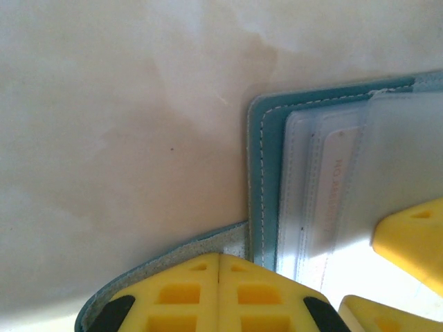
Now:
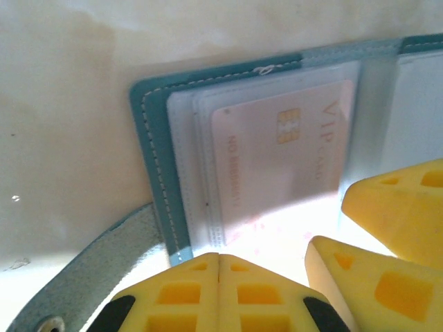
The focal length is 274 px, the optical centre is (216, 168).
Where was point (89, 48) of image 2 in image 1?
[254, 68]
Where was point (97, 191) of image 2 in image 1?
[229, 205]
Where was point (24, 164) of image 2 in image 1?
[175, 176]
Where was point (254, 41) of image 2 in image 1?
[393, 64]
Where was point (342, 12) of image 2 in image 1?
out of view
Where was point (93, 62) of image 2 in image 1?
[254, 81]
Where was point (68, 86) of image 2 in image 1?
[229, 103]
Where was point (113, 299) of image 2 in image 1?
on the gripper
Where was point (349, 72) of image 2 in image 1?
out of view
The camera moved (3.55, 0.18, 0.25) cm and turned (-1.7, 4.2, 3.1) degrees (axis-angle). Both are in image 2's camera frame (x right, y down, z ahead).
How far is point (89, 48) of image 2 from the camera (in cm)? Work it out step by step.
Match in image 1: (254, 68)
Lens distortion: small
Without the rotation = (254, 68) rotated by (1.7, -4.2, -3.1) degrees = (228, 58)
Parallax in x = 228 - 89 = 139 px
Pixels from centre = 228 - 216 = 12 px
Depth = (focal length * move right - pixels from centre * move ahead) / parallax = (274 * 3.55 - 12 * 0.25) / 139 = (972.7 - 3) / 139 = 969.7 / 139 = 7.0 cm
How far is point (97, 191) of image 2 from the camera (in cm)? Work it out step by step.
Match in image 1: (229, 205)
Lens distortion: small
Without the rotation = (229, 205) rotated by (1.7, -4.2, -3.1) degrees = (211, 197)
Parallax in x = 211 - 97 = 114 px
Pixels from centre = 211 - 216 = -5 px
Depth = (focal length * move right - pixels from centre * move ahead) / parallax = (274 * 3.55 - (-5) * 0.25) / 114 = (972.7 - (-1.25)) / 114 = 973.95 / 114 = 8.5 cm
